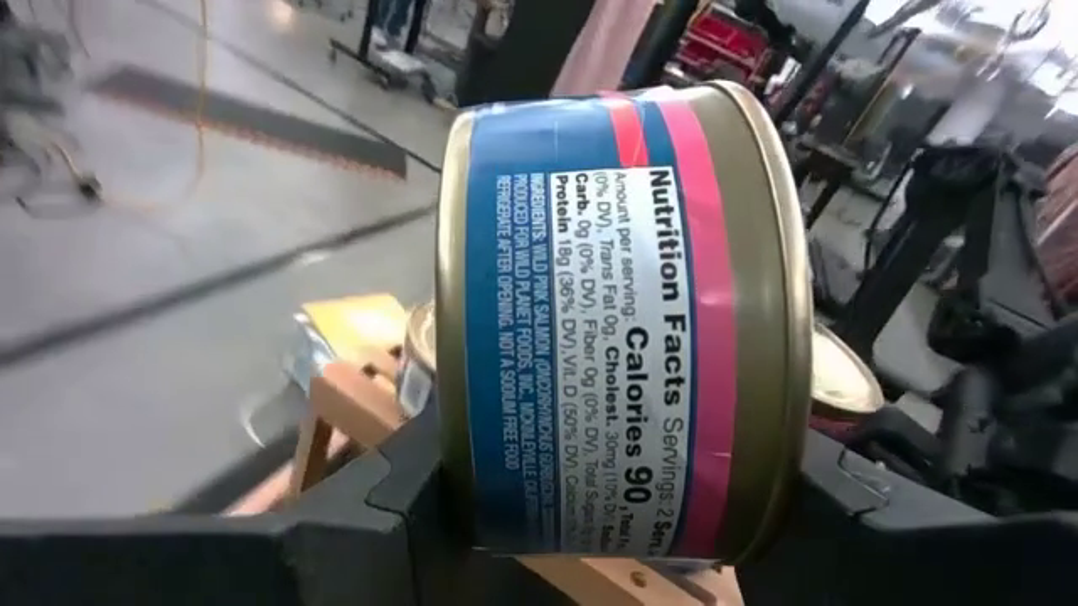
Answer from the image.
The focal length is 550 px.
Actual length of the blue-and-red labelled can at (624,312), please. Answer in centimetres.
6.4
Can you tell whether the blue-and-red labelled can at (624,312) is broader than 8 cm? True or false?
false
